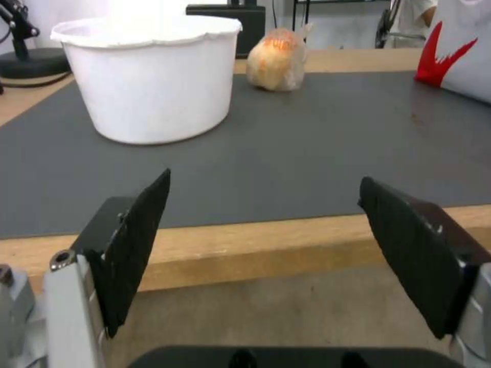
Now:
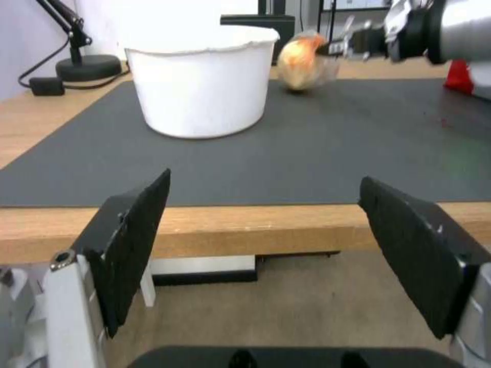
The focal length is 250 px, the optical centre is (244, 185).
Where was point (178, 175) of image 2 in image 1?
[124, 189]
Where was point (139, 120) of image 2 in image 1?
[88, 125]
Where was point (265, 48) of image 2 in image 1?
[226, 40]
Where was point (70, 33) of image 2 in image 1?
[12, 23]
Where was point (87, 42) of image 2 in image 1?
[33, 34]
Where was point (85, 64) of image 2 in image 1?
[32, 58]
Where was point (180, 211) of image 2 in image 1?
hidden
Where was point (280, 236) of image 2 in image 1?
[240, 261]
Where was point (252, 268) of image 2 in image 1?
hidden
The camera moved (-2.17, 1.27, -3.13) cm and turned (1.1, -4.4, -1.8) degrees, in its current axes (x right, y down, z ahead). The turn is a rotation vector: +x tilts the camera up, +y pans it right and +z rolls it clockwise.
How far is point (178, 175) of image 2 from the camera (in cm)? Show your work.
Same point in image 1: (124, 189)
Lens distortion: small
Corrected for the turn = (124, 189) rotated by (-1.1, 4.4, 1.8) degrees = (147, 190)
Shift in x = 147 − 178 = -31 px
Pixels from centre = 147 − 244 = -97 px
Depth = (focal length × move right − pixels from centre × move ahead) / shift = (250 × (-2.17) − (-97) × (-3.13)) / (-31) = (-542.5 − 303.61) / (-31) = -846.11 / (-31) = 27.3 cm
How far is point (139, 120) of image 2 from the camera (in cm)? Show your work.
Same point in image 1: (88, 125)
Lens distortion: small, but non-square pixels can throw off triangulation
Depth by eye ≈ 38.9 cm
